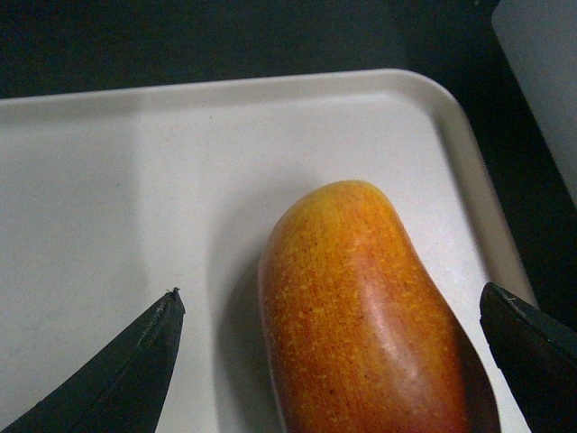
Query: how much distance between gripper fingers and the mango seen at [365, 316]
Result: Approximately 1.4 centimeters.
